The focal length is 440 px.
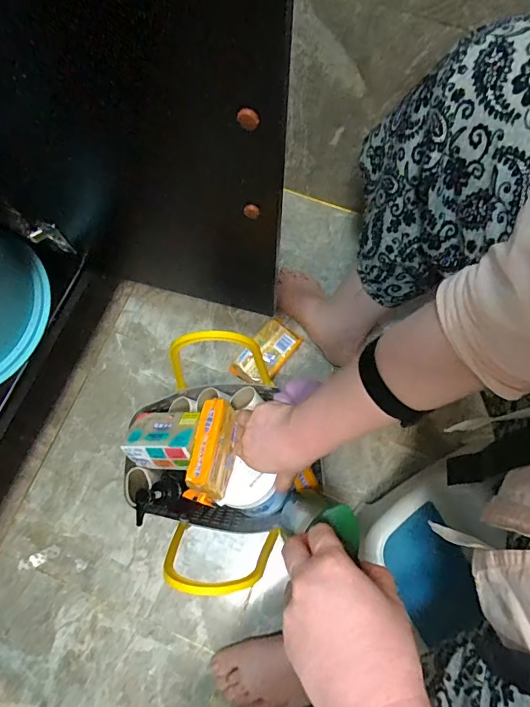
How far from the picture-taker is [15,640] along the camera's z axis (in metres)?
0.668

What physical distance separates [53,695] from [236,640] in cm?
27.6

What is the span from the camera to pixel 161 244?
1.775ft

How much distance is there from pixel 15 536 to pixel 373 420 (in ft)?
2.074

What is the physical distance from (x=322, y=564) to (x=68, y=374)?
24.91 inches

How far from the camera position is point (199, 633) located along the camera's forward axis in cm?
67.5

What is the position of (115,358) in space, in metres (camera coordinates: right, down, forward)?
(-0.269, 0.009, 0.792)

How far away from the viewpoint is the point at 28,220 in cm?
51.1

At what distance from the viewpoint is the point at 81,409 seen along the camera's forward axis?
0.759m

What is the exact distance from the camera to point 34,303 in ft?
1.995

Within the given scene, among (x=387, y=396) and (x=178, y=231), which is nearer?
(x=387, y=396)

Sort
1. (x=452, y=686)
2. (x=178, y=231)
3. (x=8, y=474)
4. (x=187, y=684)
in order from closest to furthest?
(x=452, y=686) < (x=178, y=231) < (x=187, y=684) < (x=8, y=474)

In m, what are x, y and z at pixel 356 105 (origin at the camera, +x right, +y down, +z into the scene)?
(0.134, -0.362, 0.643)

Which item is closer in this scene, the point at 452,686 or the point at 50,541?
the point at 452,686

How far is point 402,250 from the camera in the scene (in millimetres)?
530

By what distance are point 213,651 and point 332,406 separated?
493 millimetres

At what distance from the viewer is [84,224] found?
519 millimetres

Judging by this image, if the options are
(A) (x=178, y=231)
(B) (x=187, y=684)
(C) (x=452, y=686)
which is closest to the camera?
(C) (x=452, y=686)

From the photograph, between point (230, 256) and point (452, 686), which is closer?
point (452, 686)

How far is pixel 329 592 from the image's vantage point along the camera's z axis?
0.891ft

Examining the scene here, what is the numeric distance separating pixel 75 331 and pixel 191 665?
57.2 centimetres

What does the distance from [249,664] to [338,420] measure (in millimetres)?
467

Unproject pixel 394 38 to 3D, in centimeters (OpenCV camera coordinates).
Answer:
(15.9, -38.7, 54.1)
